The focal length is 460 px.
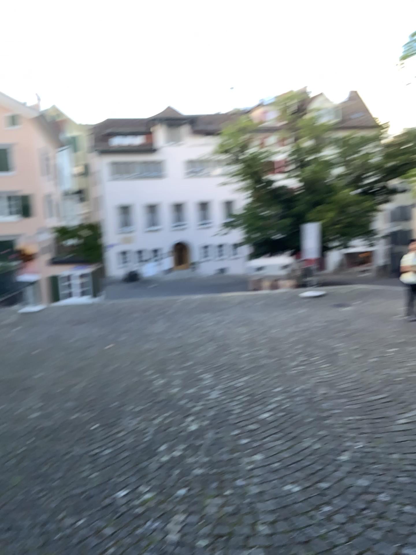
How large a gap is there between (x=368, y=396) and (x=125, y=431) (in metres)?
2.13

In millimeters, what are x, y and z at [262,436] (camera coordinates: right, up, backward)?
(400, -1192, -3367)

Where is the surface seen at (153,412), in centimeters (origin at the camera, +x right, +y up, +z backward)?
(-47, -123, -408)

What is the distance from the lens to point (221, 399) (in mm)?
4348

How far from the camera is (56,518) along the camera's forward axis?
2455 millimetres

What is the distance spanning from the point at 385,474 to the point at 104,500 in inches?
63.3

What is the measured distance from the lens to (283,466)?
2857mm

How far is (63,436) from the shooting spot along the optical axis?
3.65 meters

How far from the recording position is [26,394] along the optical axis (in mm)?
4898

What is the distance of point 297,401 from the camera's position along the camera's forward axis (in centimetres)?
413

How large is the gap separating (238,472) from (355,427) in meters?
1.11

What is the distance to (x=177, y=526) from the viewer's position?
2.27m

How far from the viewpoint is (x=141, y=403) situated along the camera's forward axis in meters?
4.35

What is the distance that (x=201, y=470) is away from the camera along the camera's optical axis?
2.86 metres

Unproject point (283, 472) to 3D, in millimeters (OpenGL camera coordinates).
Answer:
(458, -1200, -2770)
